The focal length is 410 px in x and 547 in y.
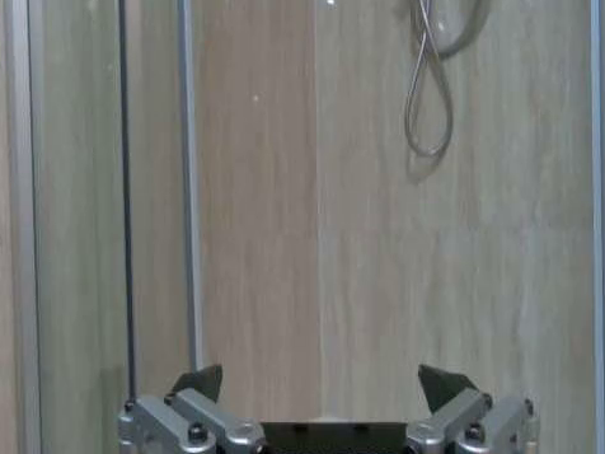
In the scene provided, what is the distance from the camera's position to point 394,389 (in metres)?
1.15

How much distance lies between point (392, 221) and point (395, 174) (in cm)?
9.8

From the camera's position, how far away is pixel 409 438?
0.13m

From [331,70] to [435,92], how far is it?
14.42 inches

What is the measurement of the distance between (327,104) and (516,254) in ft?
2.15

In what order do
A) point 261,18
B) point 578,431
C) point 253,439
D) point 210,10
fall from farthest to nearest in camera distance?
point 261,18 → point 210,10 → point 578,431 → point 253,439

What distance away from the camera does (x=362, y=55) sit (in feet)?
4.07

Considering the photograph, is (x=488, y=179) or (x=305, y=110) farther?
(x=305, y=110)

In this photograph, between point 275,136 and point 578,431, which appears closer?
point 578,431

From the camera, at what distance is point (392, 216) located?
45.66 inches

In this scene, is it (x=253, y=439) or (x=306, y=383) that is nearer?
(x=253, y=439)

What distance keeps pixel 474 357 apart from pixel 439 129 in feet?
1.44

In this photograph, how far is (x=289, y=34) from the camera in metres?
1.29

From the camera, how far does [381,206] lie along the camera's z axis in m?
1.18

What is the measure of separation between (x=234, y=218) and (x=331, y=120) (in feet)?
1.36

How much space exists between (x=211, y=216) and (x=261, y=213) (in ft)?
0.55

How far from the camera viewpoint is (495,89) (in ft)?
3.25

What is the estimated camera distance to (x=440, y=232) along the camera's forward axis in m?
1.07

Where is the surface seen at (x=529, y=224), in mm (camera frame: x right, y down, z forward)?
(516, -4, 941)

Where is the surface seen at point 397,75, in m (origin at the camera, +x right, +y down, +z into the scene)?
(0.264, -0.315, 1.161)

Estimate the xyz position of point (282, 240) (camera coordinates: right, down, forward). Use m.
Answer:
(-0.058, 0.031, 1.244)

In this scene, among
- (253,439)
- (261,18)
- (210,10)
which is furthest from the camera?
(261,18)

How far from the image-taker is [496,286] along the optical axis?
3.215 feet
